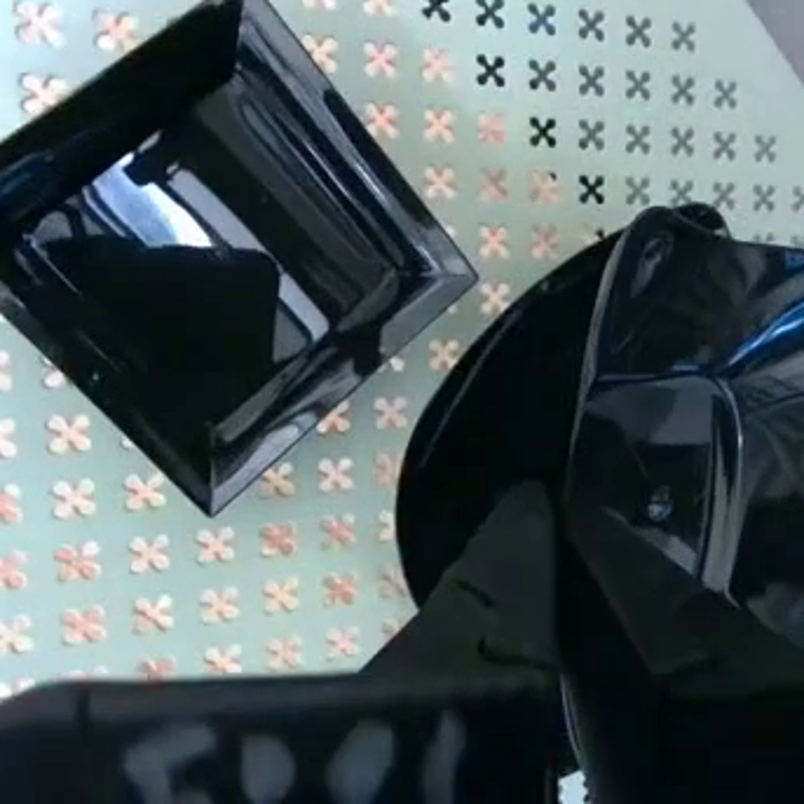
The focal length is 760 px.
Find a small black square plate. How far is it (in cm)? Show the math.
Location: (191, 228)
Edge pixels: (73, 94), (338, 400)
Apparent span = sqrt((338 - 73)^2 + (400 - 94)^2) = 405 px
Actual span ≈ 6.1 cm
Distance = focal length * actual span / apparent span = 760 * 6.1 / 405 = 11.4 cm
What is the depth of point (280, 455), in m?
0.128
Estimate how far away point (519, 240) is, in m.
0.153
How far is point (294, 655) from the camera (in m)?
0.143
